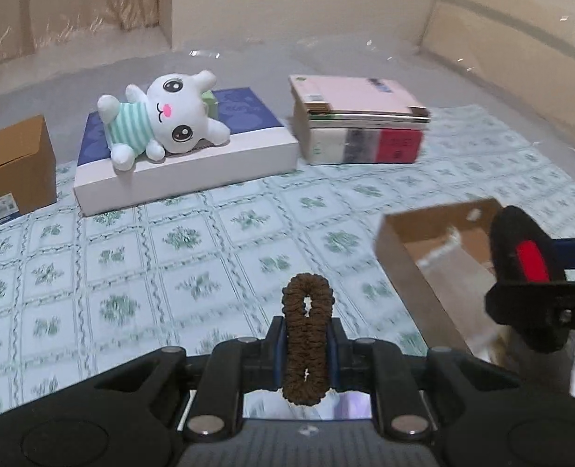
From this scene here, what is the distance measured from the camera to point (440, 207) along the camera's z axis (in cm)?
44.2

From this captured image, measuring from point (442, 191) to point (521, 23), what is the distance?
3.661 ft

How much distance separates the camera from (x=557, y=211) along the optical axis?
1.956ft

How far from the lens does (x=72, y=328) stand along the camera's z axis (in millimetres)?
338

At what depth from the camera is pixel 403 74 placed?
3.513ft

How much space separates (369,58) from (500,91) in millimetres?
575

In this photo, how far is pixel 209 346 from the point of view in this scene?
34.8 centimetres

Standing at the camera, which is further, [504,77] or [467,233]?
[504,77]

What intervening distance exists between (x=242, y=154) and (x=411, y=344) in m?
0.356

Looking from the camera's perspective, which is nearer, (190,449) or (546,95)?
(190,449)

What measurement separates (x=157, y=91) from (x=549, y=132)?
4.009 feet

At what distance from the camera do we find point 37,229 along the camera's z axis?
1.436 ft

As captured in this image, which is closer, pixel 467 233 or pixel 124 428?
pixel 124 428

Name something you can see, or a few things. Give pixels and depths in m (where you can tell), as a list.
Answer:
- open cardboard box (438, 243)
- brown hair scrunchie (306, 318): 0.151 m
- striped green shirt (131, 125): 0.440 m
- small brown carton (18, 169): 0.412 m

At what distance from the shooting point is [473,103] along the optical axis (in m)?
0.985

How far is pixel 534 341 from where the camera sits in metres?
0.120

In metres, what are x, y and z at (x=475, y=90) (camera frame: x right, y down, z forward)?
(0.701, -0.546, 1.099)

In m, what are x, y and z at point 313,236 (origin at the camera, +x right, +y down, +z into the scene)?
(0.035, 0.004, 0.472)
